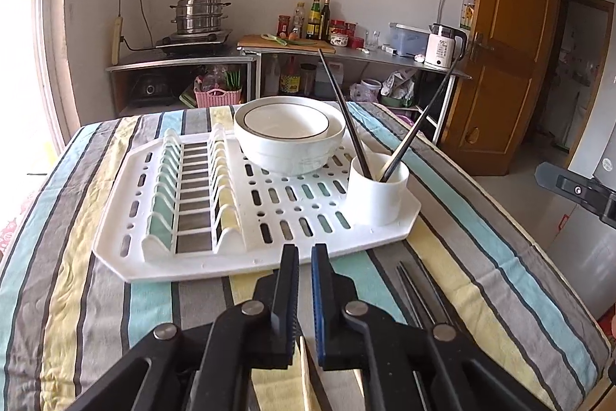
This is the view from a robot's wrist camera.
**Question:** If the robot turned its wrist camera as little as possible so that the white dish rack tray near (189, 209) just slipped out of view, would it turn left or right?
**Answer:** right

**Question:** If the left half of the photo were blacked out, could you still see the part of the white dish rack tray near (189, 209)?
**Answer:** no

